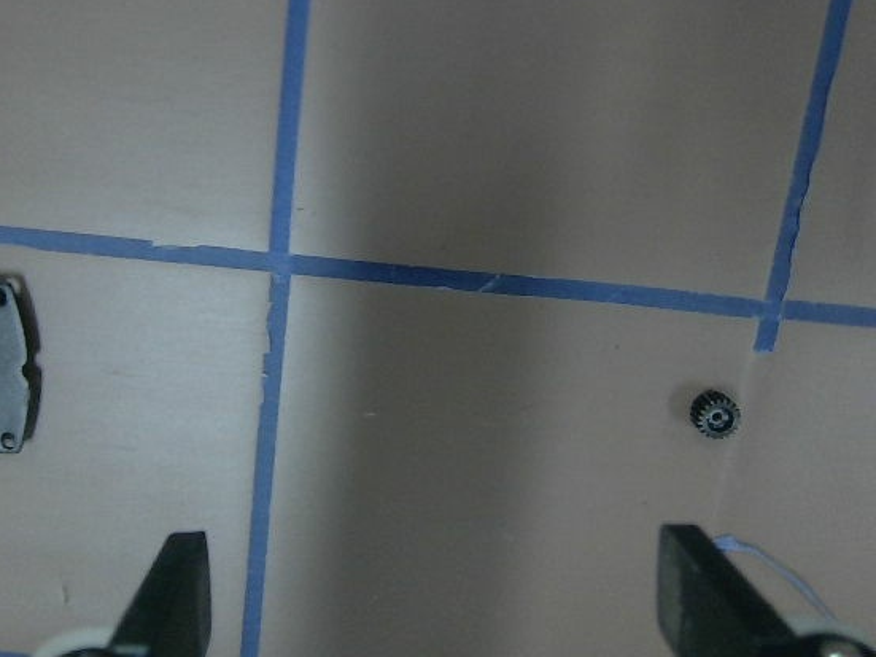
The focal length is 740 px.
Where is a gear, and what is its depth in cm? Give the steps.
Position in the image: (714, 414)
Opposite edges: (700, 396), (730, 433)
Apparent size = √((730 - 700)² + (433 - 396)²) = 48 px
Real size ≈ 2.4 cm
Depth = focal length × real size / apparent size = 740 × 2.4 / 48 = 37.0 cm
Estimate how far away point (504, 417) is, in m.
0.38
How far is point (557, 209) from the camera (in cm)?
35.3
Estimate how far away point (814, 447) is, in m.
0.38
